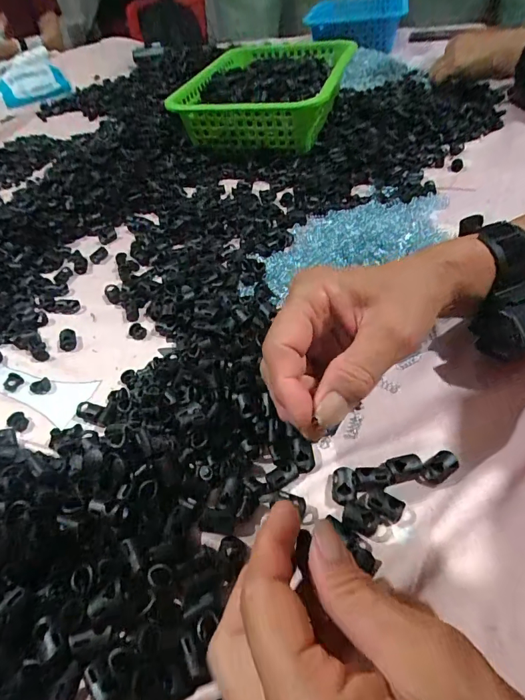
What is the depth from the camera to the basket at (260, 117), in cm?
65.1
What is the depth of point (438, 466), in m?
0.247
